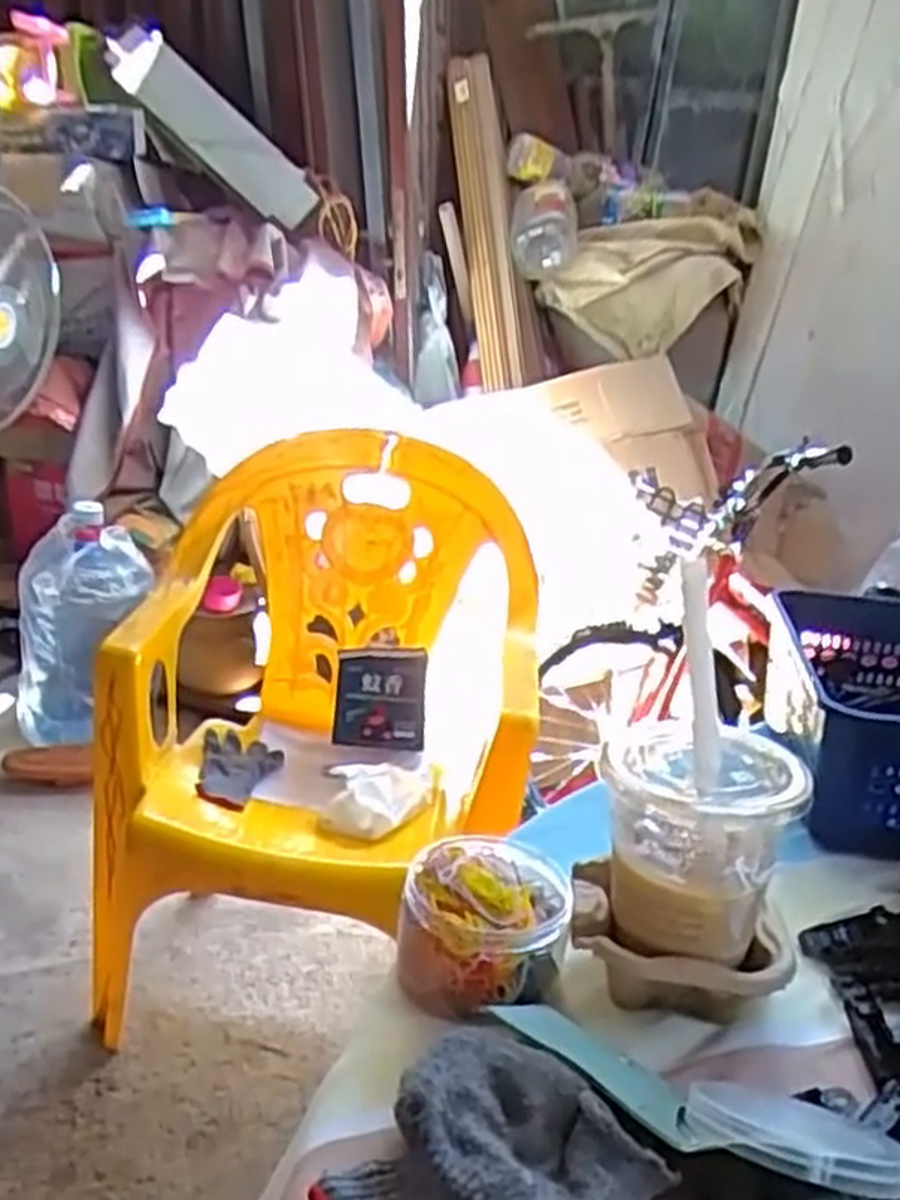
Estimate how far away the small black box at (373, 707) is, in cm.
158.0
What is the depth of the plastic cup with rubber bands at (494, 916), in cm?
52.9
